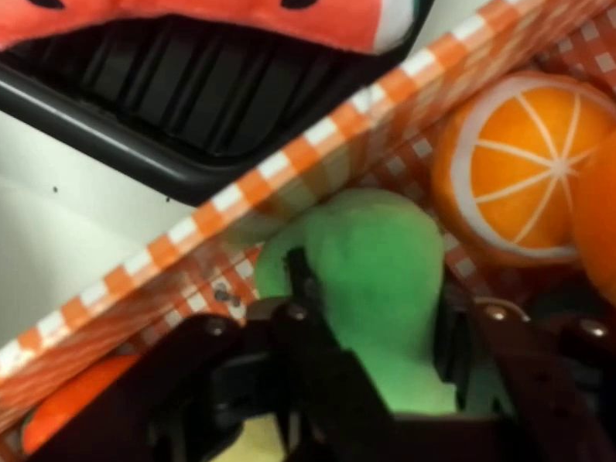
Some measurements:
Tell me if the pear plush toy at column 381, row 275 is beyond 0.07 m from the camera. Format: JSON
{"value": true}
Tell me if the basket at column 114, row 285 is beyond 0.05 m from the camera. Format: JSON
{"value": true}
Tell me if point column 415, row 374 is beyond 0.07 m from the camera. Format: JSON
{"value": true}
